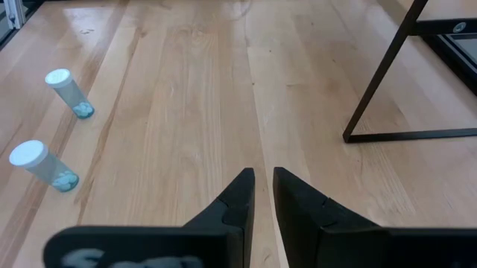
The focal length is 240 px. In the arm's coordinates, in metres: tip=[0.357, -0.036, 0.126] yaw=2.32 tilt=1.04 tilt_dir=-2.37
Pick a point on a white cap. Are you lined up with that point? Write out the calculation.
White cap: pixel (28, 153)
Where the gripper would land if it went straight down: (256, 251)
Gap right in the image ≈ -0.198 m
Gap up in the image ≈ 0.063 m
Image right, in the arm's axes = (cos(yaw), sin(yaw)) = (cos(2.32), sin(2.32)) = (-0.681, 0.732)
Image up, in the arm's axes = (-sin(yaw), cos(yaw)) = (-0.732, -0.681)
Move = gap right × image right + gap up × image up = -0.198 × (-0.681, 0.732) + 0.063 × (-0.732, -0.681) = (0.089, -0.188) m
Goal = tip + move = (0.357, -0.036) + (0.089, -0.188) = (0.446, -0.224) m
Distance to move = √(0.089² + (-0.188)²) = 0.208 m
Lined up (within 0.02 m)? 0.208 ≥ 0.02, so no
